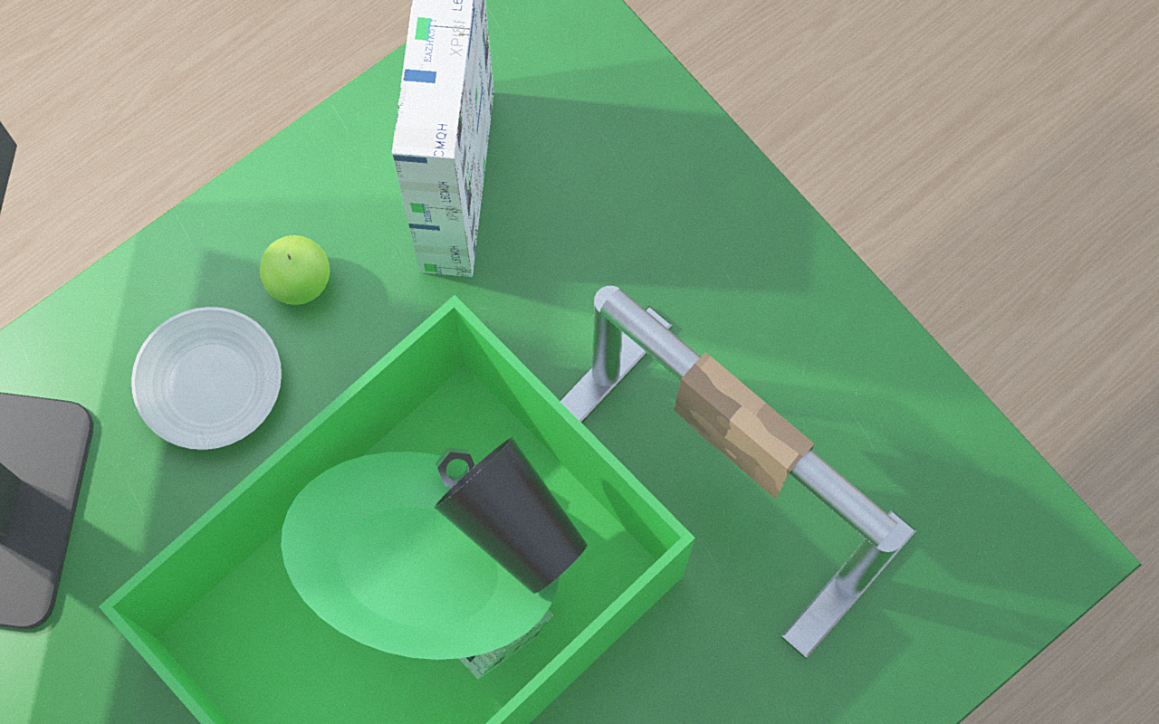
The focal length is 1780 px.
What's the z-distance of the nut at pixel (450, 457) from the camera?
A. 160 centimeters B. 327 centimeters C. 112 centimeters D. 229 centimeters
A
Ranking the box at pixel (445, 131) and the plate at pixel (206, 377) by distance from the camera, which comes out farther?
A. the plate B. the box
A
Estimate the camera's range to the point at (1050, 356).
A. 421 centimeters B. 271 centimeters
B
